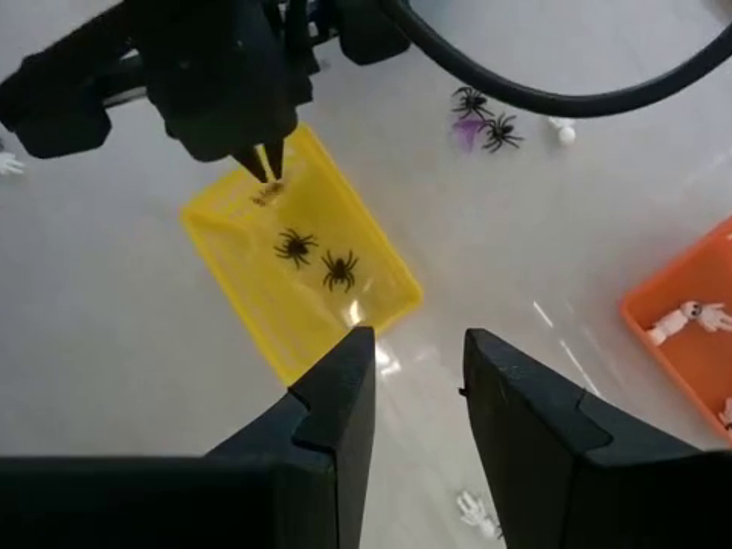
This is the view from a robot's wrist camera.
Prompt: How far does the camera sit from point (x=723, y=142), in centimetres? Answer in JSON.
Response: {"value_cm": 34.6}

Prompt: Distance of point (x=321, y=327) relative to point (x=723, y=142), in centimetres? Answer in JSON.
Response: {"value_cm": 32.7}

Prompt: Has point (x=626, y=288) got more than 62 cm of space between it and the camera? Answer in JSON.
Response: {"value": false}

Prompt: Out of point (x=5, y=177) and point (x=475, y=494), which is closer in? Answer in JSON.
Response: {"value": "point (x=475, y=494)"}

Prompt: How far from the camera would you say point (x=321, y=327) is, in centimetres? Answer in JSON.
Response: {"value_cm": 38.8}

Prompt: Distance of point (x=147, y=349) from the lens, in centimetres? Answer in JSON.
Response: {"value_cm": 41.8}

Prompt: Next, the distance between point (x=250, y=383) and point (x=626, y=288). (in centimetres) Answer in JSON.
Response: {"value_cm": 29.5}

